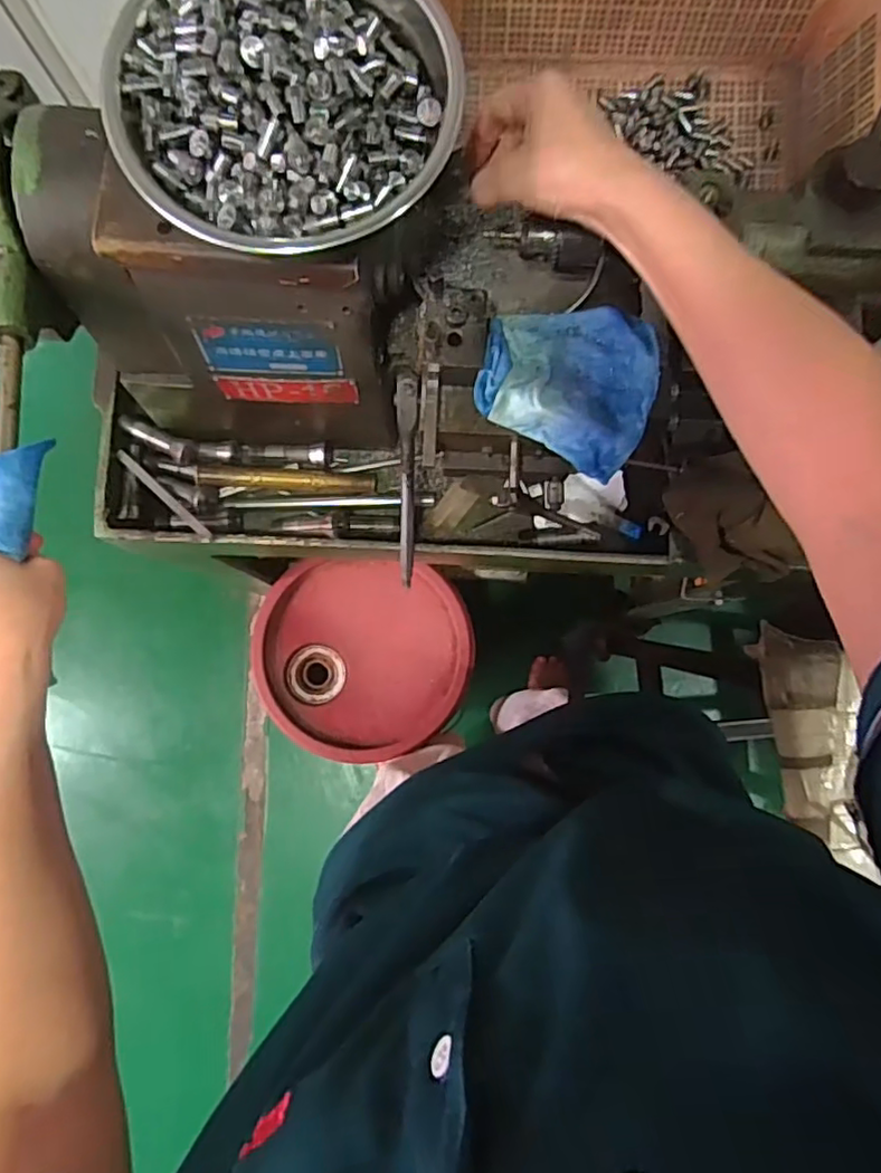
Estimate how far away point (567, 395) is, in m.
0.421
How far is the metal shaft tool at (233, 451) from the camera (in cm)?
63.7
